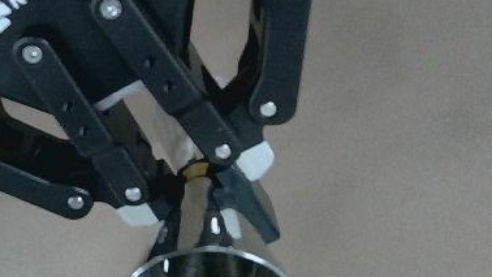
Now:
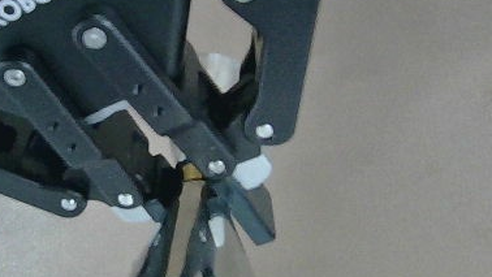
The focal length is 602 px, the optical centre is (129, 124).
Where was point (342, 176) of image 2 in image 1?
[328, 203]
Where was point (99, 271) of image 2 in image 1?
out of view
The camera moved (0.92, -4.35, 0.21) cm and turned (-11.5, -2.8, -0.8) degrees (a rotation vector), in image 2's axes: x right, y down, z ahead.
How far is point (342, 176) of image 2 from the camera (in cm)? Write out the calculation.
Same point in image 1: (328, 203)
Lens distortion: small
With the camera's turn undone = (328, 203) rotated by (11.5, 2.8, 0.8) degrees = (360, 85)
Shift in y = 85 - 176 = -91 px
Pixels from centre = 85 - 124 = -39 px
Depth = (focal length × move down - pixels from centre × move ahead) / shift = (602 × (-4.35) - (-39) × 0.21) / (-91) = (-2618.7 - (-8.19)) / (-91) = -2610.51 / (-91) = 28.7 cm
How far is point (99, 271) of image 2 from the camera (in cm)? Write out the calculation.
Same point in image 1: out of view, so can't triangulate
Estimated depth ≈ 33.3 cm
